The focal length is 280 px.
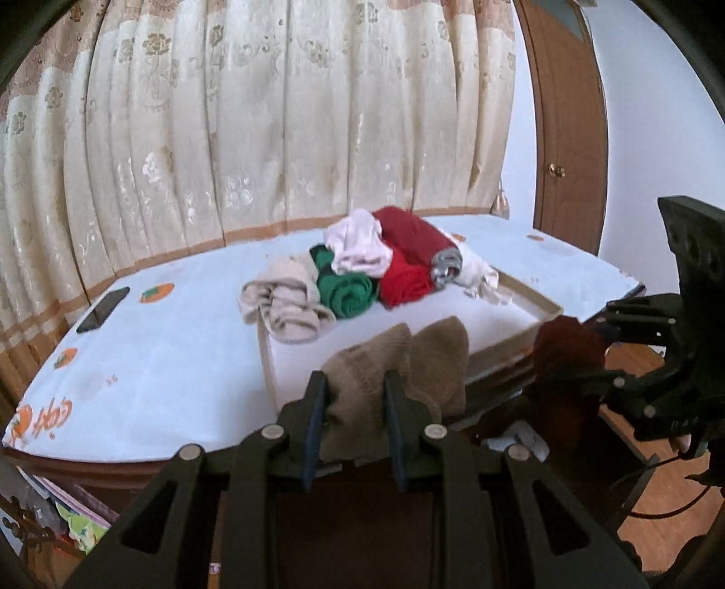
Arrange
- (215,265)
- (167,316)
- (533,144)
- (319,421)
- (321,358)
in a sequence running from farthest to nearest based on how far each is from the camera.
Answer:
(533,144) > (215,265) > (167,316) > (321,358) > (319,421)

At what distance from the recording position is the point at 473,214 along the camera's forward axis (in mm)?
796

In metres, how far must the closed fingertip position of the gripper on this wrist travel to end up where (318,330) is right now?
0.15

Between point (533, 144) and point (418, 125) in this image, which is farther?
point (533, 144)

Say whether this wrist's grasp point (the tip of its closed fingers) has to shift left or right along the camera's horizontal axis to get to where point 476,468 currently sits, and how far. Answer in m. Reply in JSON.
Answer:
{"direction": "right", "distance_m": 0.036}

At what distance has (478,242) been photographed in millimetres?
541

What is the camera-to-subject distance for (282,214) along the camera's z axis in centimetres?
64.4

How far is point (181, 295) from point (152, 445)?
1.024 feet

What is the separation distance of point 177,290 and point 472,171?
0.84 meters

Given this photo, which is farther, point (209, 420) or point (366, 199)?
point (366, 199)

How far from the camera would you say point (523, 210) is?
36.37 inches

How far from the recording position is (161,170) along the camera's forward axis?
0.47 metres

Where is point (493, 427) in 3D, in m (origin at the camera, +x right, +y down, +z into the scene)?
(0.197, 0.167, 0.332)

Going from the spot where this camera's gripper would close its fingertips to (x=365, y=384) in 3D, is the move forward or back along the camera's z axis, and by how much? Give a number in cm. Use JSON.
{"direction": "back", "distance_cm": 2.0}

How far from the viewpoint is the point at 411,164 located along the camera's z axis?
26.64 inches

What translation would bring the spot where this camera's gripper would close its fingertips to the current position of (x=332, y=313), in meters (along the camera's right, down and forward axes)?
(-0.023, -0.030, 0.164)

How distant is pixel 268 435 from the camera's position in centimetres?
7.8

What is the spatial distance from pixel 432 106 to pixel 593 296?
0.61m

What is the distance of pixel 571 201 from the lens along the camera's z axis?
992 millimetres

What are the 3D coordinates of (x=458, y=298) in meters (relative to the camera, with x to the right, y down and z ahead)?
(0.134, -0.014, 0.339)

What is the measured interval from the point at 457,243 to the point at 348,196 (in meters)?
0.40

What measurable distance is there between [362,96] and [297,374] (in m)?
0.65

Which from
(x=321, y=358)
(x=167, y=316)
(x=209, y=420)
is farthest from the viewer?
(x=167, y=316)

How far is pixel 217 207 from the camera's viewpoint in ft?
1.88

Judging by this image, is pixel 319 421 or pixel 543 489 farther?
pixel 319 421

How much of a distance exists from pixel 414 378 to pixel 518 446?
0.220 ft

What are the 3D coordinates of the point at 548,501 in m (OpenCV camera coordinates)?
(0.051, 0.051, 0.046)
